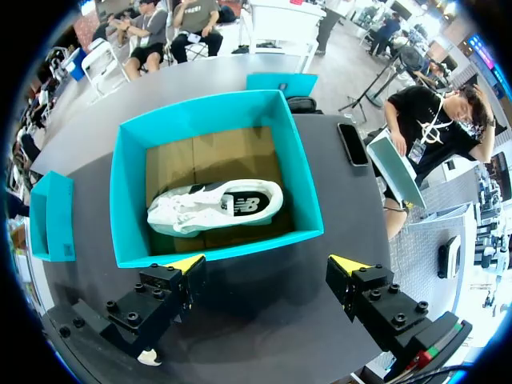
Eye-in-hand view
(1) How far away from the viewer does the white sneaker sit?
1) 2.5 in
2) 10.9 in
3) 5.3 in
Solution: 2)
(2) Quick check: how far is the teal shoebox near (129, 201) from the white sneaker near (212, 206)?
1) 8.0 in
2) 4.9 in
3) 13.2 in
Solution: 1)
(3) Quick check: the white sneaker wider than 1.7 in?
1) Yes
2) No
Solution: 1)
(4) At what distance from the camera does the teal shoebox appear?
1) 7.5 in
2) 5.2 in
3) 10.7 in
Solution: 3)
